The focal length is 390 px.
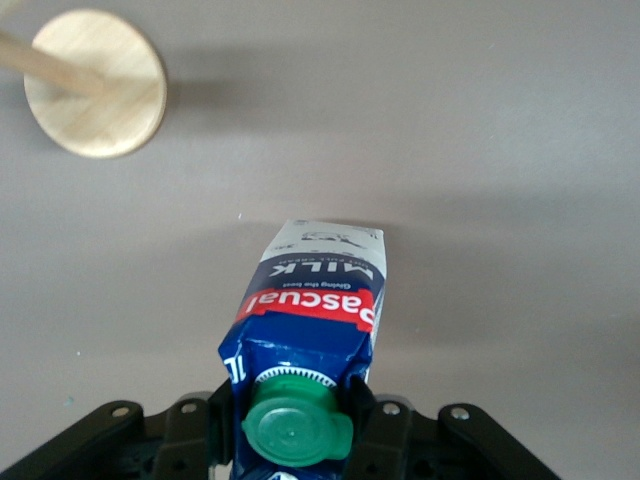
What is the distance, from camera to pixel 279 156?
0.364 meters

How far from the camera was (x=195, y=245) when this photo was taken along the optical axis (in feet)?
1.248

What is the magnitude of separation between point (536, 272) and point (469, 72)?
0.202 m

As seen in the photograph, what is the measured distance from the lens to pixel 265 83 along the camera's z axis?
1.157 ft

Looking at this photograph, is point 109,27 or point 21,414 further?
point 21,414

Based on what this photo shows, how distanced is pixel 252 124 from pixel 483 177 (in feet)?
0.730

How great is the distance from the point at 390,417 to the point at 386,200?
0.277 metres

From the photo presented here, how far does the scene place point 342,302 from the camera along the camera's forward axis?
0.487 ft

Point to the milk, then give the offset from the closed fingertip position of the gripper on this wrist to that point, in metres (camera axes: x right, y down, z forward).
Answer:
[315, 299], offset (0.007, -0.041, -0.016)

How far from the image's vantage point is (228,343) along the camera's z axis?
5.11 inches

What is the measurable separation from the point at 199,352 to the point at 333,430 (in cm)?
30.9

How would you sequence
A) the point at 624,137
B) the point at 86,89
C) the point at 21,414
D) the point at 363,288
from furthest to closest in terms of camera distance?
the point at 21,414
the point at 624,137
the point at 86,89
the point at 363,288

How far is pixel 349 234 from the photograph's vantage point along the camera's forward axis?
0.851 feet

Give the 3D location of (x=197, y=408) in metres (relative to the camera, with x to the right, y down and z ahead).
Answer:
(-0.038, 0.049, 0.116)

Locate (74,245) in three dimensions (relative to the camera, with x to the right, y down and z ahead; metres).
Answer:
(-0.247, 0.001, 0.382)

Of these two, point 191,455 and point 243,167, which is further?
point 243,167

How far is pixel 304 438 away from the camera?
0.126 metres

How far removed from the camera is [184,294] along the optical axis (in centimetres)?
39.0
